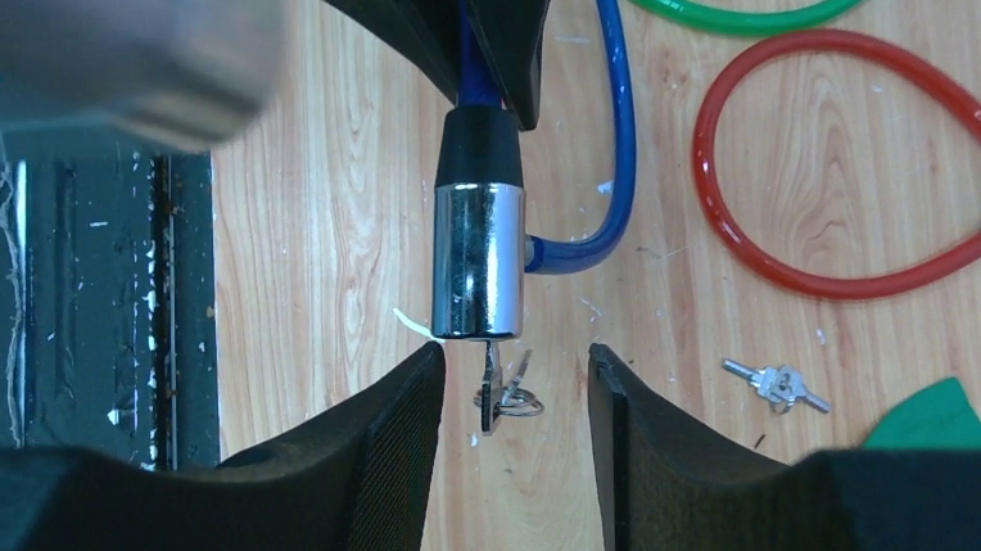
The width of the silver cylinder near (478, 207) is 2.3 cm.
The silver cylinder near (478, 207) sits 13.7 cm from the camera.
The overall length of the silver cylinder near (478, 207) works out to 3.8 cm.
